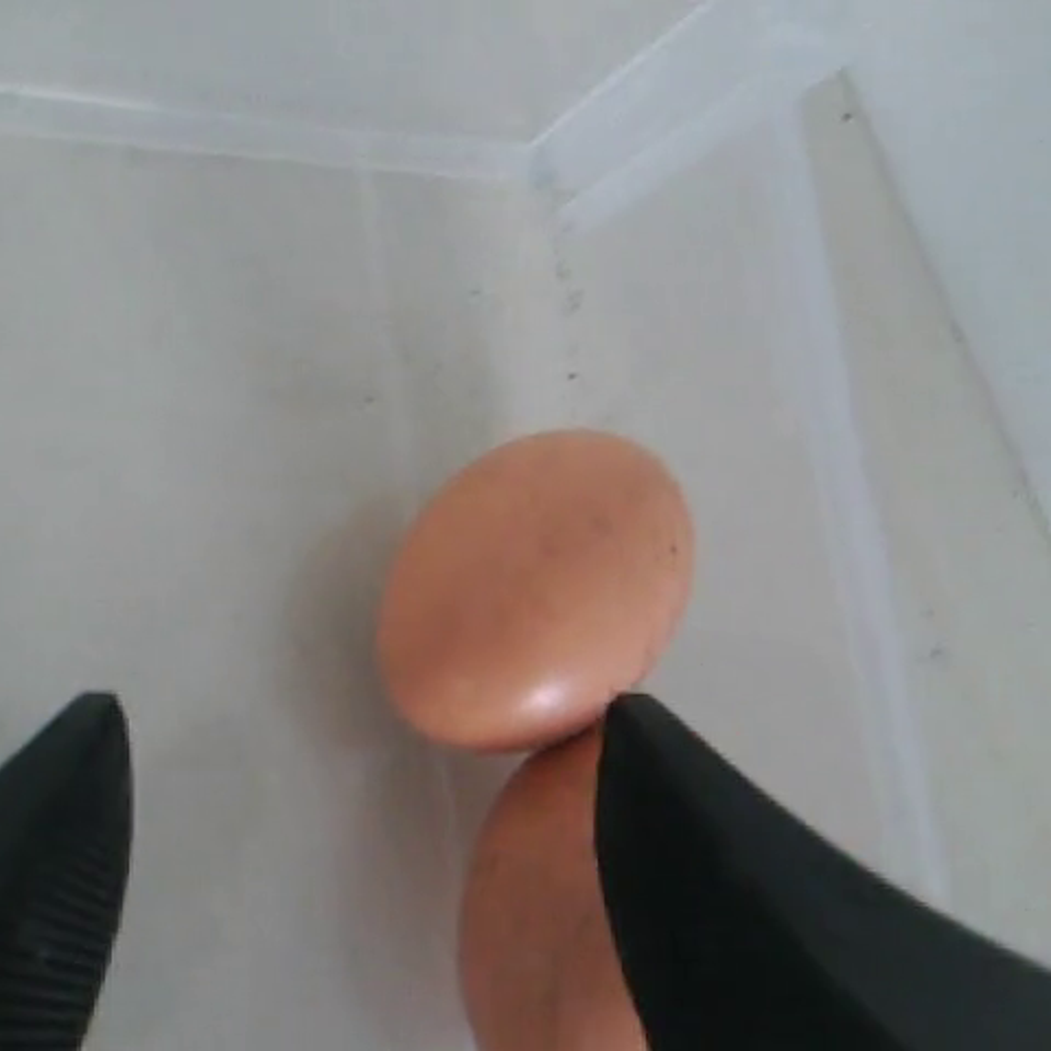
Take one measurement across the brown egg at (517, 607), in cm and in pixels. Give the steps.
Real span ~ 5.2 cm
Edge pixels: (407, 718), (661, 464)
Span in pixels = sqrt((661 - 407)**2 + (718 - 464)**2) = 359 px
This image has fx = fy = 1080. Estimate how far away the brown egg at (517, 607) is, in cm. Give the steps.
Depth = focal length * real span / span in pixels = 1080 * 5.2 / 359 = 15.6 cm
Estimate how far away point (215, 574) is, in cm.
17.2
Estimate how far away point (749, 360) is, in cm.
24.1
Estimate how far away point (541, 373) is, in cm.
21.2
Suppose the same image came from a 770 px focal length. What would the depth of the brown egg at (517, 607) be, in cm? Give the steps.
Depth = focal length * real span / span in pixels = 770 * 5.2 / 359 = 11.2 cm
